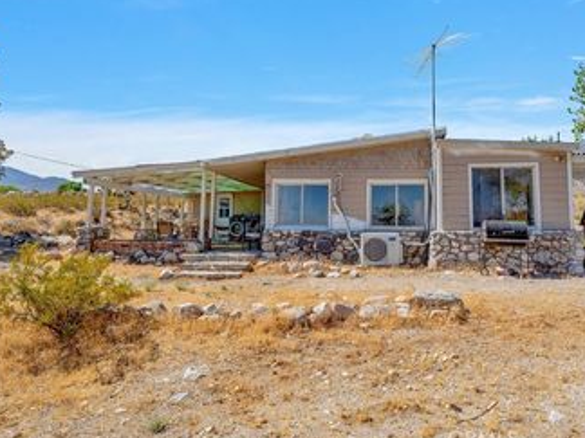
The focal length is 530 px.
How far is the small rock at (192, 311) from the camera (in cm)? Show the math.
Endpoints: (177, 310), (203, 310)
Real size ~ 34.1 cm
Size in the image = 203 - 177 = 26 px
Distance from the camera = focal length * real size / size in the image = 530 * 34.1 / 26 = 695.1 cm
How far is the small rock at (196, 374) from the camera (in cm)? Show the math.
Endpoints: (181, 373), (207, 373)
Real size ~ 25.9 cm
Size in the image = 207 - 181 = 26 px
Distance from the camera = focal length * real size / size in the image = 530 * 25.9 / 26 = 528.0 cm
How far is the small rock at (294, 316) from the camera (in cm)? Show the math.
Endpoints: (279, 314), (308, 314)
Real size ~ 35.1 cm
Size in the image = 308 - 279 = 29 px
Distance from the camera = focal length * real size / size in the image = 530 * 35.1 / 29 = 641.5 cm
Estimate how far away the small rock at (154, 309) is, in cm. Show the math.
Endpoints: (140, 311), (165, 305)
Real size ~ 34.8 cm
Size in the image = sqrt((165 - 140)**2 + (311 - 305)**2) = 26 px
Distance from the camera = focal length * real size / size in the image = 530 * 34.8 / 26 = 709.4 cm
